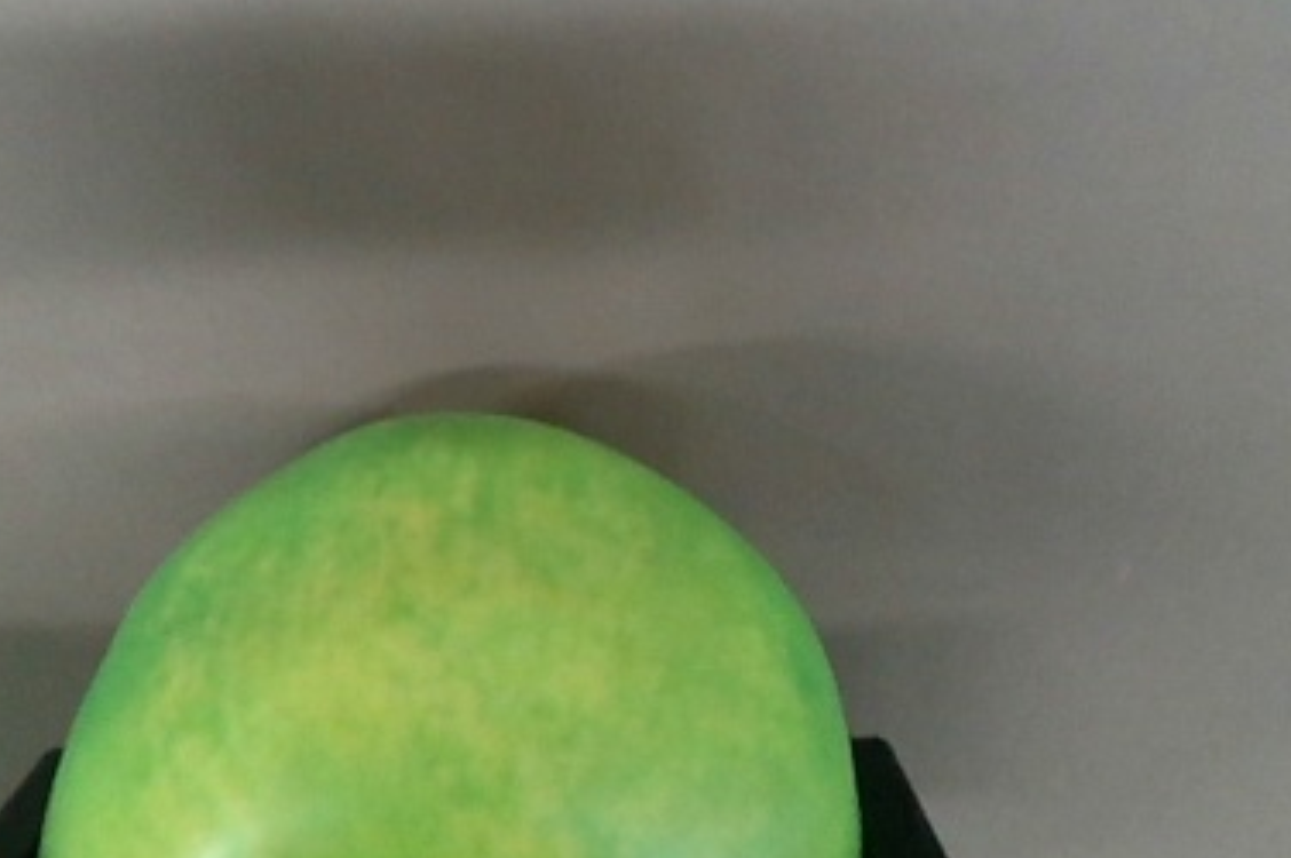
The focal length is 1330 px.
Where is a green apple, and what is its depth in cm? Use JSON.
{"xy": [454, 808], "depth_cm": 10.6}
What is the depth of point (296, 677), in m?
0.111
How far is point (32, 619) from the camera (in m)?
0.181
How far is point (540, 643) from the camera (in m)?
0.112
